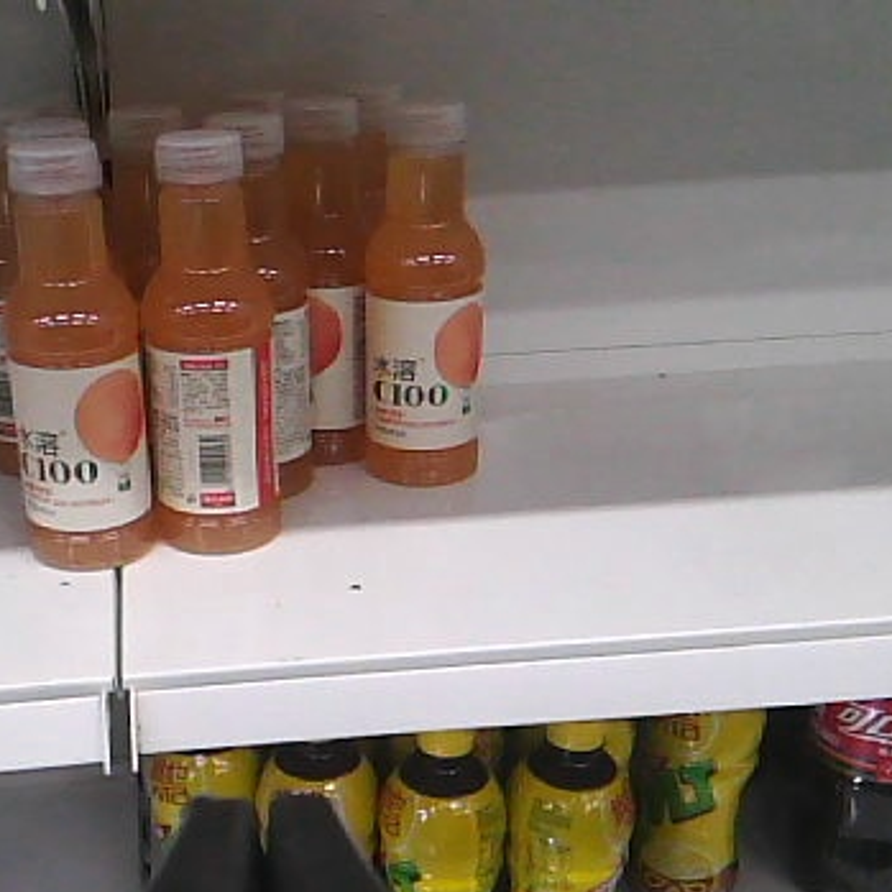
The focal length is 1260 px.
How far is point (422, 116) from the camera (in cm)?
63.0
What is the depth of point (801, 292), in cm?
84.5
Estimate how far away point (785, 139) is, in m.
0.799
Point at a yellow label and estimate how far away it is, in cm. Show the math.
Pixel: (566, 837)
Edge pixels: (511, 871), (613, 881)
Apparent size = √((613 - 511)² + (881 - 871)²) = 102 px
Physical size ≈ 5.3 cm
Distance from the camera = focal length · physical size / apparent size = 1260 · 5.3 / 102 = 65.5 cm
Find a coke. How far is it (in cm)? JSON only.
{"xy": [880, 747], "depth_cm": 75.2}
